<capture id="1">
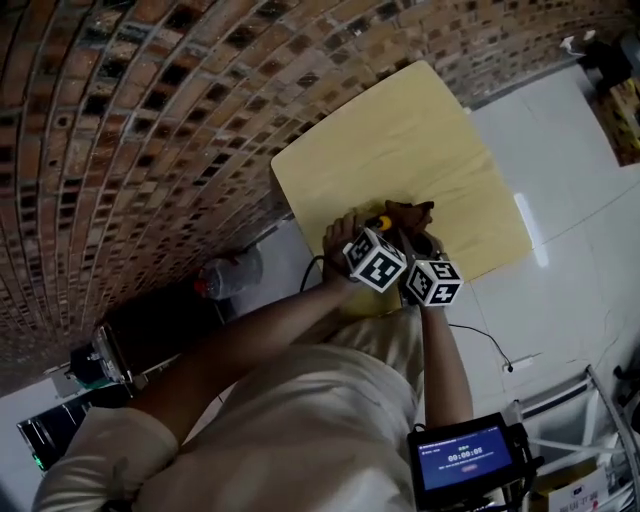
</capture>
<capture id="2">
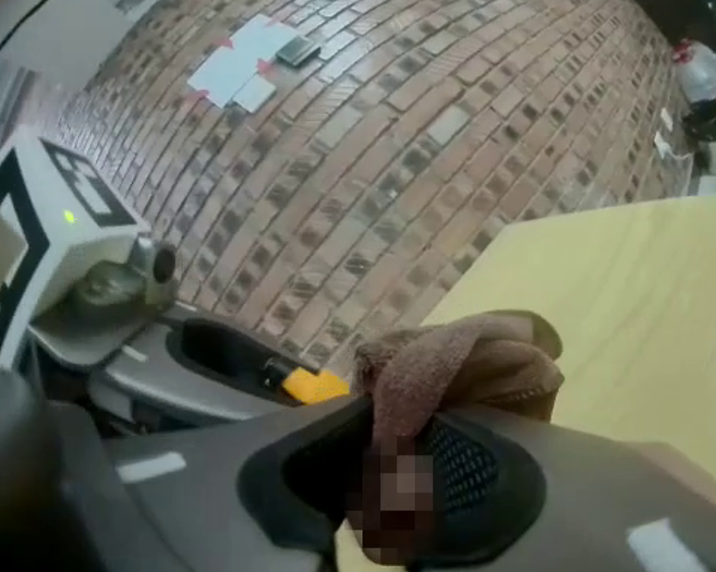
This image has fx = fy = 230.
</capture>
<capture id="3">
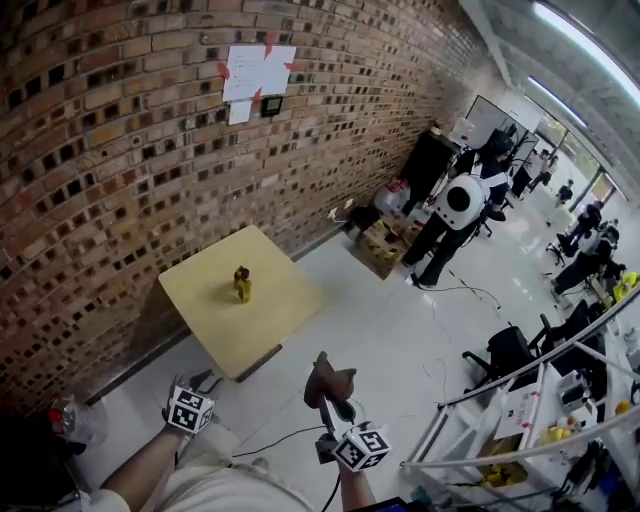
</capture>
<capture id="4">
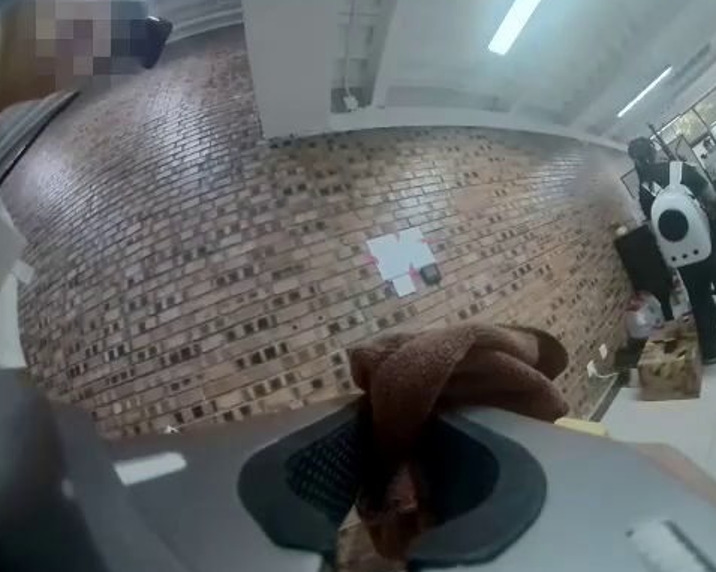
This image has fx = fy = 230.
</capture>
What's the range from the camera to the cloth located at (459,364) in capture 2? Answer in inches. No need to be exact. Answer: 3
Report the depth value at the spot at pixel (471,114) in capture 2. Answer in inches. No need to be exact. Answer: 16
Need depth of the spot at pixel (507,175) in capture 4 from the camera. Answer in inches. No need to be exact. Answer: 54
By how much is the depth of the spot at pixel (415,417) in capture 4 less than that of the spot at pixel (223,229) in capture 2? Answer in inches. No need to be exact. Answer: 17
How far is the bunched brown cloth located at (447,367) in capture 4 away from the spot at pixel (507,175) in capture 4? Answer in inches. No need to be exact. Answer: 74
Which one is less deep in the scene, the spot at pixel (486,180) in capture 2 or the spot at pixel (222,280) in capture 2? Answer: spot at pixel (486,180) in capture 2
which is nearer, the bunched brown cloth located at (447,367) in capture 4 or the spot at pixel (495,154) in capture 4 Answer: bunched brown cloth located at (447,367) in capture 4
